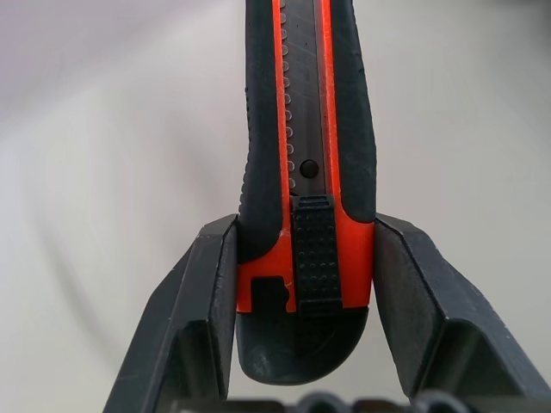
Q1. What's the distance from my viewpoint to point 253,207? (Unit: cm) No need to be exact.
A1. 9 cm

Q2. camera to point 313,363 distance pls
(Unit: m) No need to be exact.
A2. 0.09 m

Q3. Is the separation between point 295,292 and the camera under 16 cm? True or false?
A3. true

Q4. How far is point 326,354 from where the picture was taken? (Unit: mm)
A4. 86 mm

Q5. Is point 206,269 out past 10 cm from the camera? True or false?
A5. false

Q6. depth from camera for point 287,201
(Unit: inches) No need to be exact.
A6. 3 in

